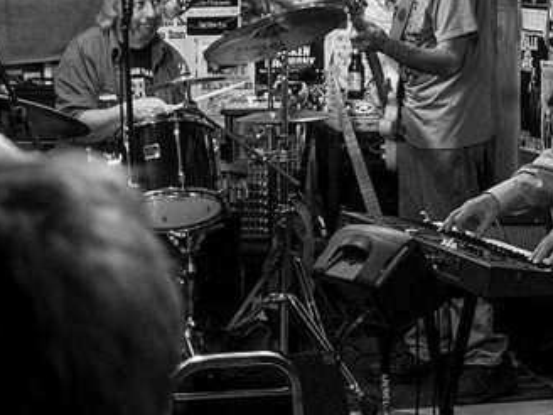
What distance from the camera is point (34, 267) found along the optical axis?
82 cm

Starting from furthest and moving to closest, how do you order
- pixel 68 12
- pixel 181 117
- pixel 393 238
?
pixel 68 12 > pixel 181 117 > pixel 393 238

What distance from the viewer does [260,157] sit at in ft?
21.6

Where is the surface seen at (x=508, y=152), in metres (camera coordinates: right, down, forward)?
(1.10, -0.26, 7.83)

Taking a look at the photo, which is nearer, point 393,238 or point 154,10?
point 393,238

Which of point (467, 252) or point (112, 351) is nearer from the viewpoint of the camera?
point (112, 351)

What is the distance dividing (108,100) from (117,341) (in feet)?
20.8

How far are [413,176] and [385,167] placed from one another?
1278 mm

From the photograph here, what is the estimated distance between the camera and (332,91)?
8.45 metres

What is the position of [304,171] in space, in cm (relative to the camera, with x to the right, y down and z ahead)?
(13, -17, 777)

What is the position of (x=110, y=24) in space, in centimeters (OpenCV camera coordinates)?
(-72, -79, 720)

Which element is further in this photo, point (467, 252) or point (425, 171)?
point (425, 171)

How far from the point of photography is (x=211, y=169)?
6538 millimetres

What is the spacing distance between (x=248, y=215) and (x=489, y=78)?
1.50 metres

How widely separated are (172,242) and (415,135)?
1.10 metres

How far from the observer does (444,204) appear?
6.63 meters

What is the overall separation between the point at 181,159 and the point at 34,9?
251cm

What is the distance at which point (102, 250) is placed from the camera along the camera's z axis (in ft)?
2.78

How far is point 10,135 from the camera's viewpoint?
21.2 feet

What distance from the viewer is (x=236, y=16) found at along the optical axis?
885 centimetres

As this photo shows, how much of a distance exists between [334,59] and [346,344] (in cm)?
187

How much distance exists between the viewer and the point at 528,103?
752cm

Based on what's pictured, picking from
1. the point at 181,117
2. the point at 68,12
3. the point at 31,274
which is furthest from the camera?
the point at 68,12
